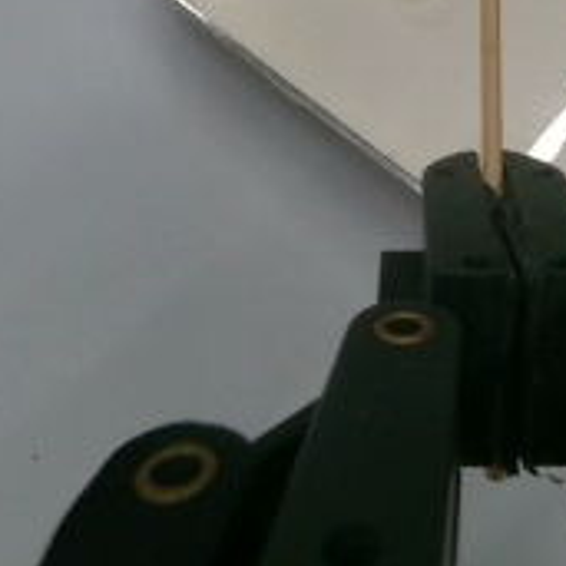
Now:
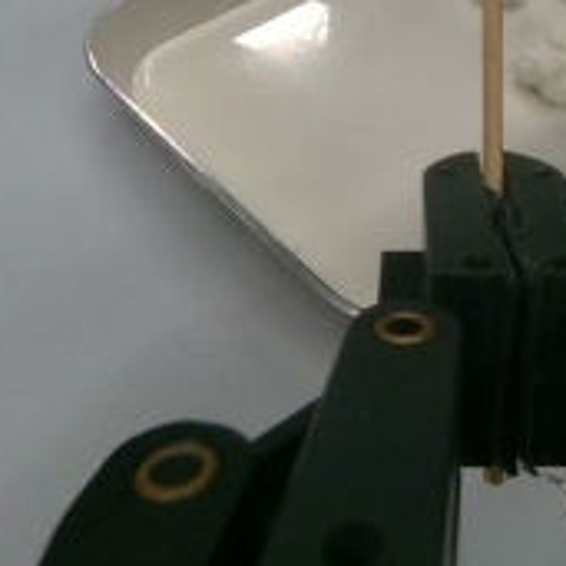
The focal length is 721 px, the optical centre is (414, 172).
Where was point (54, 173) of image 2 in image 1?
[129, 91]
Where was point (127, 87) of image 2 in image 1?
out of view
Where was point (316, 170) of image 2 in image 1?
[393, 70]
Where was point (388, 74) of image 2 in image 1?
out of view
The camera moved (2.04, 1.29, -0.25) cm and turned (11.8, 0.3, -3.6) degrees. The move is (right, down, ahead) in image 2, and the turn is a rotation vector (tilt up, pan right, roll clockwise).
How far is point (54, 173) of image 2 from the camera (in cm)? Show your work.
Same point in image 1: (129, 91)
Lens distortion: small
With the camera's turn undone = (129, 91) rotated by (-11.8, -0.3, 3.6) degrees = (127, 222)
Parallax in x = 127 − 54 = 73 px
Pixels from centre = 127 − 414 = -287 px
Depth = (focal length × move right − pixels from centre × move ahead) ÷ parallax = (721 × 2.04 − (-287) × (-0.25)) ÷ 73 = (1470.84 − 71.75) ÷ 73 = 1399.09 ÷ 73 = 19.2 cm
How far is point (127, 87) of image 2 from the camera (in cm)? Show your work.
Same point in image 1: out of view, so can't triangulate
Depth by eye ≈ 20.8 cm
